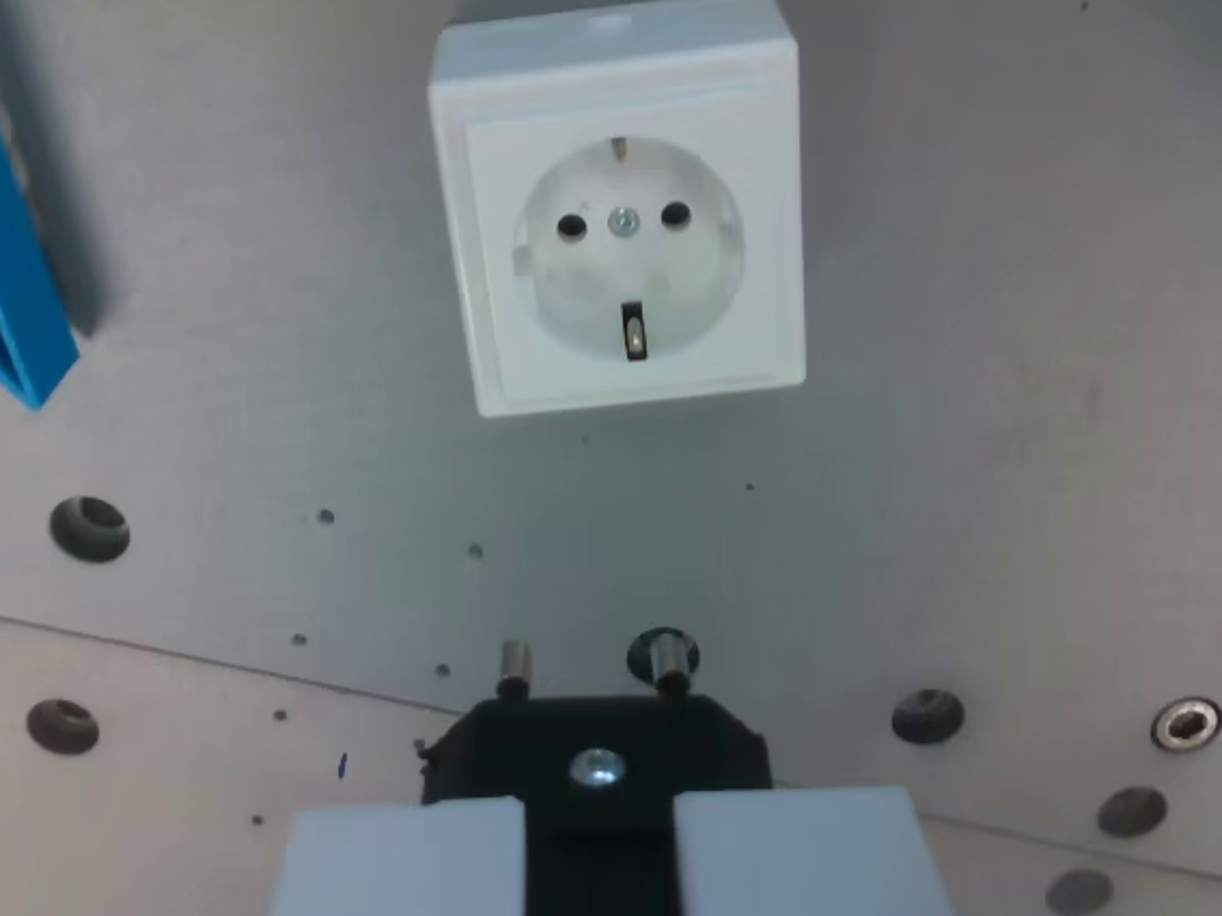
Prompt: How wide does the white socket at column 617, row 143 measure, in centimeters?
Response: ~5.9 centimeters

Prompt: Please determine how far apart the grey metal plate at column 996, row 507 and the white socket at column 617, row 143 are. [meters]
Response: ~0.142 meters

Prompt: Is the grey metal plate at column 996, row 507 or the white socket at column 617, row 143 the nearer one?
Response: the white socket

